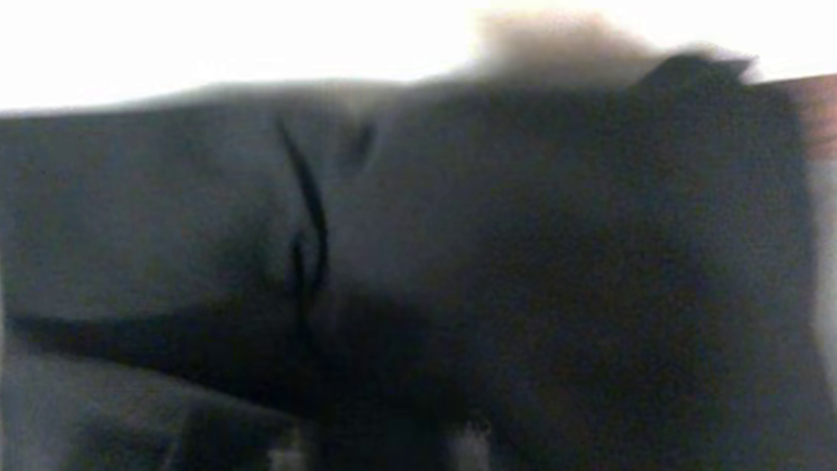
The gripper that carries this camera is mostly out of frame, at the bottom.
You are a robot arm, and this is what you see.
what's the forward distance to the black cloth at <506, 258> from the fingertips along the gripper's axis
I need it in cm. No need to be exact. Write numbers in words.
Eleven centimetres

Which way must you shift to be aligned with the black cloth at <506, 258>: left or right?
Right

